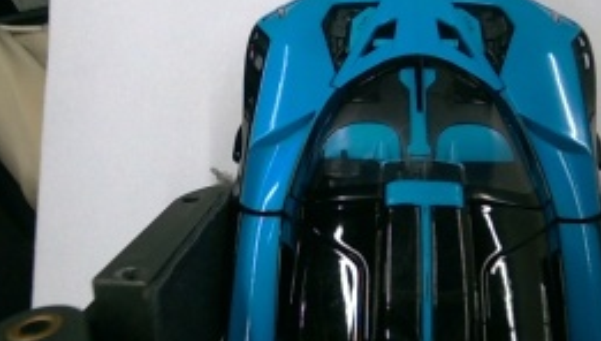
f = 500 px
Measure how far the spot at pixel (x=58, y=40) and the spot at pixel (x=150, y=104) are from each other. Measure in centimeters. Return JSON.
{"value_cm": 3.4}
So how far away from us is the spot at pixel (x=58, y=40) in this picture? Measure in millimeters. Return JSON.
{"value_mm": 139}
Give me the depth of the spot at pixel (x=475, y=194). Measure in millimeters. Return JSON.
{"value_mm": 70}
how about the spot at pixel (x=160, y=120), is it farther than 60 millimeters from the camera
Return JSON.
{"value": true}
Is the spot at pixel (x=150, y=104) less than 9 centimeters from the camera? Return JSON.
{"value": false}
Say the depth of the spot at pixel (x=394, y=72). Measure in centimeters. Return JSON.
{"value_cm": 8.3}
